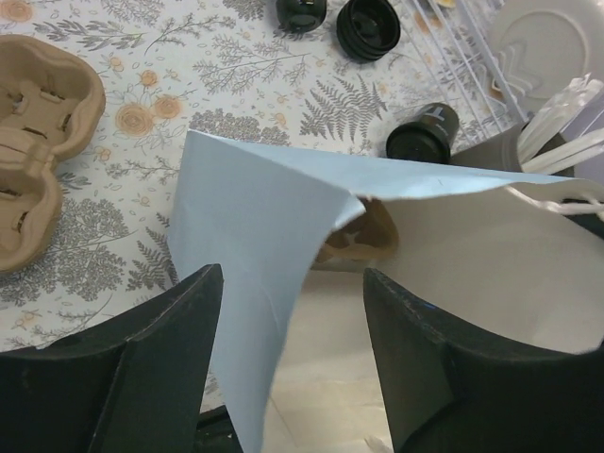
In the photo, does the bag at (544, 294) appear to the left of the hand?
No
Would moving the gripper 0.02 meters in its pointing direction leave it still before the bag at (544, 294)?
Yes
